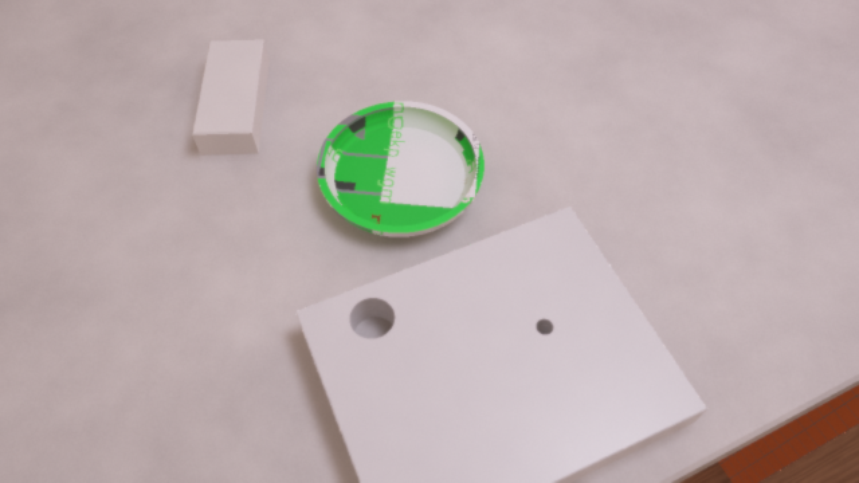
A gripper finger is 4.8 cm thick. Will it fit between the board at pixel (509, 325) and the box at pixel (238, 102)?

yes

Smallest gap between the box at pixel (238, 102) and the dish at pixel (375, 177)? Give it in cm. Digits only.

3.4

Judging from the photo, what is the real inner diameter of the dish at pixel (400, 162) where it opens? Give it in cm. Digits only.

7.3

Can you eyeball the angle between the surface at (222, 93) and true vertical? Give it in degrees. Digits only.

90

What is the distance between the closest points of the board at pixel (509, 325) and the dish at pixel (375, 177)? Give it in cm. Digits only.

1.7

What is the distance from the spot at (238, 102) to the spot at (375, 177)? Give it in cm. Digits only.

8.0

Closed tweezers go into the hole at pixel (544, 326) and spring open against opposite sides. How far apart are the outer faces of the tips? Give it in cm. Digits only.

0.7

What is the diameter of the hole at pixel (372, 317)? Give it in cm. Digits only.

1.9

